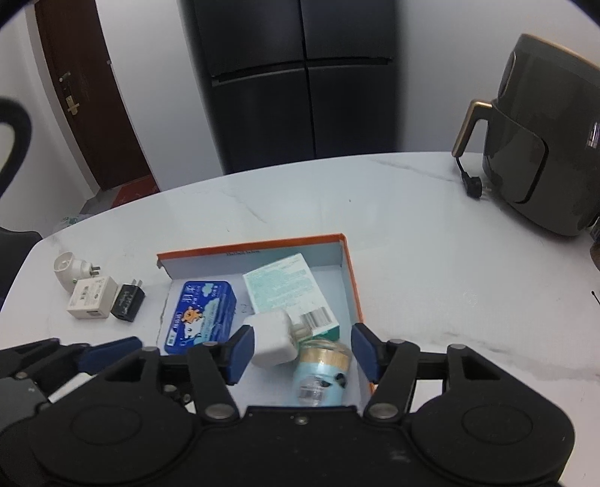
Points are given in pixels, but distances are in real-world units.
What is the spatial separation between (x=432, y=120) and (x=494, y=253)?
88.2cm

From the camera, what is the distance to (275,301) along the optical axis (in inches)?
10.73

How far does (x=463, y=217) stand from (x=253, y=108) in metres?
1.017

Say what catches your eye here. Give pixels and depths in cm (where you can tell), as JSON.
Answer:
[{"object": "white adapter", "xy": [92, 298], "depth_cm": 31.0}, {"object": "white round plug", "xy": [69, 270], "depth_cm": 32.4}, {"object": "tan band", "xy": [325, 357]}, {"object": "bench", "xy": [412, 239], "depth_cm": 35.4}, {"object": "white cube charger", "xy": [272, 339], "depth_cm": 21.9}, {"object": "teal-and-white carton", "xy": [287, 289], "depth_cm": 27.9}]

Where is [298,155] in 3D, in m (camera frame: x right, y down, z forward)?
(-0.018, -0.523, 1.274)

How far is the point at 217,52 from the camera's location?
84.8 centimetres

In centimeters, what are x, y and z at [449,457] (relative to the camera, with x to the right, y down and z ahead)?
(2.8, 3.7, 3.8)

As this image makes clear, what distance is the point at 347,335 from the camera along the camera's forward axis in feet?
0.898

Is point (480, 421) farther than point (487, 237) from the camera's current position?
No

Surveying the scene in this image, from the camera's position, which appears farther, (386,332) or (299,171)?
(299,171)

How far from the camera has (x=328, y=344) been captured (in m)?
0.228

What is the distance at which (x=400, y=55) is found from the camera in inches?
36.83

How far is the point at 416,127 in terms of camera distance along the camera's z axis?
1.079 meters

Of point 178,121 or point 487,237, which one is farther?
point 178,121

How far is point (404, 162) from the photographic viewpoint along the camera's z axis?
1.592ft

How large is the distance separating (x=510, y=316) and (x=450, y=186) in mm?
258

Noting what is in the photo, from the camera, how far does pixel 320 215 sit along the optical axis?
0.401m

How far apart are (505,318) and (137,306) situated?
1.497ft
